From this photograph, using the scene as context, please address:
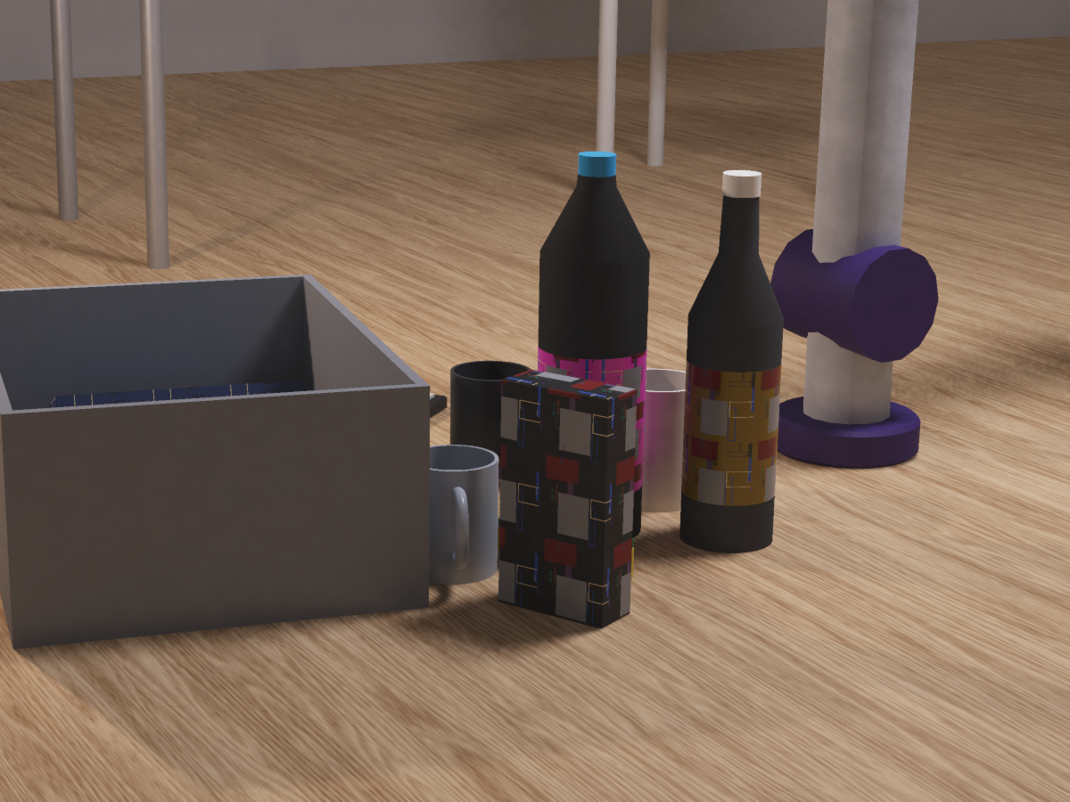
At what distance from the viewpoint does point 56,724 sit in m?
1.332

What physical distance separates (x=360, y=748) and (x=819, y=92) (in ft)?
11.748

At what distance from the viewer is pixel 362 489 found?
1.503m

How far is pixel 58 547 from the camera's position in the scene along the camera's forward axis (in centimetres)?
144.3

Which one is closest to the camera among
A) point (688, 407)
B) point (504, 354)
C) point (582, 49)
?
point (688, 407)

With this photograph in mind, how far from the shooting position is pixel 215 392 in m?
1.765

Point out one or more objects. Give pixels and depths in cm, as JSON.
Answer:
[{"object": "box", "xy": [566, 496], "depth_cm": 150.1}, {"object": "bottle", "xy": [732, 388], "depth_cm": 163.6}]

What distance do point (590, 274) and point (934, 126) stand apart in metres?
2.679

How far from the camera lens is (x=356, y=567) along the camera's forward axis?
151.7 cm

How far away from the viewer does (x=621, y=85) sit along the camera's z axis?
475.1 cm

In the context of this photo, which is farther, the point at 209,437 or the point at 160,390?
the point at 160,390

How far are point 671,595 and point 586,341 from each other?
21.4cm

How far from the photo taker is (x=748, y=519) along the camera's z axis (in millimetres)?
1668

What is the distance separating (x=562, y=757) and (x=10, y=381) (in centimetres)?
72.5

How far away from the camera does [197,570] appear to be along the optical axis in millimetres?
1479

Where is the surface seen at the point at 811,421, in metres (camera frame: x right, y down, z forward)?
(0.256, 0.019, 1.925)

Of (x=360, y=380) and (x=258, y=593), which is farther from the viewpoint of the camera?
(x=360, y=380)

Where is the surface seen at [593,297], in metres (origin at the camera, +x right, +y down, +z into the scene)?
(0.046, -0.081, 1.631)
